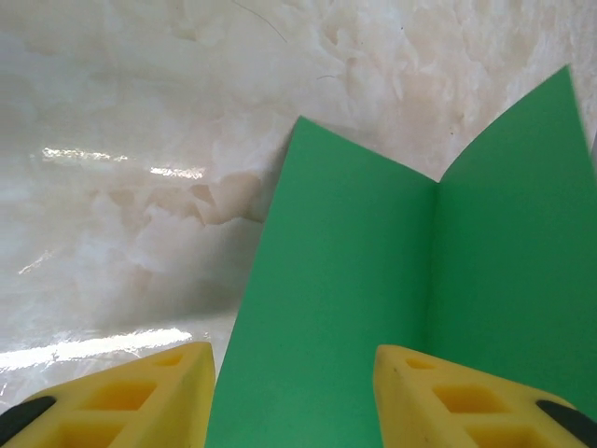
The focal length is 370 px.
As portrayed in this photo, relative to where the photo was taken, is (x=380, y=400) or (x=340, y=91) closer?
(x=380, y=400)

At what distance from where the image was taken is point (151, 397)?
65 millimetres

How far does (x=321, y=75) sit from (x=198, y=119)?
79mm

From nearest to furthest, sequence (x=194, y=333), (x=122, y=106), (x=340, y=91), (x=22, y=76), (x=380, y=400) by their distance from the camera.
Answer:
(x=380, y=400), (x=22, y=76), (x=122, y=106), (x=194, y=333), (x=340, y=91)

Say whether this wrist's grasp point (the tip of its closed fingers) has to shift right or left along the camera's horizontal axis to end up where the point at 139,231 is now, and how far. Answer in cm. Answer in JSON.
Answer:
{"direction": "left", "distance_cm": 6.9}

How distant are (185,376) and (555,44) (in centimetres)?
48.1

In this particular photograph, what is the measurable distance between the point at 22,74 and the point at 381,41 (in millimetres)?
191

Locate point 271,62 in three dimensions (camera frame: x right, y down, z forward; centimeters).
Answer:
(-1.0, -8.3, 18.4)

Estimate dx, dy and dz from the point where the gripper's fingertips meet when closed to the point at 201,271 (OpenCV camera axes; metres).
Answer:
(-0.047, -0.012, 0.093)

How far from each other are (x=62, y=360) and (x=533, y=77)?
17.82 inches

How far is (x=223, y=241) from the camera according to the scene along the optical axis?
19.1 cm

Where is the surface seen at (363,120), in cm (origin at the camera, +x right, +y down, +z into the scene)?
(4.5, -6.8, 23.4)

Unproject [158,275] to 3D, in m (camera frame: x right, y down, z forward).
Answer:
(-0.063, 0.023, 0.173)

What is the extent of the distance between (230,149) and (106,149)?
0.185 ft

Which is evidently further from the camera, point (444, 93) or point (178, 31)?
point (444, 93)

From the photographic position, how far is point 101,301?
159 millimetres

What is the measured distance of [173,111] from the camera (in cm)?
16.0

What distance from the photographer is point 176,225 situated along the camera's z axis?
173mm

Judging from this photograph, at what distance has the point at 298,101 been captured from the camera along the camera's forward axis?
199 millimetres

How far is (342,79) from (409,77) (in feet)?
0.211

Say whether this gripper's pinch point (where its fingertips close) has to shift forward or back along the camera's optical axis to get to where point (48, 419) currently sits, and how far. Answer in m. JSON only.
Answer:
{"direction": "back", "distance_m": 0.035}

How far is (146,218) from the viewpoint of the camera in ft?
0.537

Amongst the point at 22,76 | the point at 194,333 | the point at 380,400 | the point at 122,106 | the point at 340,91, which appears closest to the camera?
the point at 380,400

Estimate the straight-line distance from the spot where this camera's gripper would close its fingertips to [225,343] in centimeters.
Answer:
12.2

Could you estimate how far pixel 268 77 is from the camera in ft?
0.607

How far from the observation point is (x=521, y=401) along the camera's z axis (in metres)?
0.064
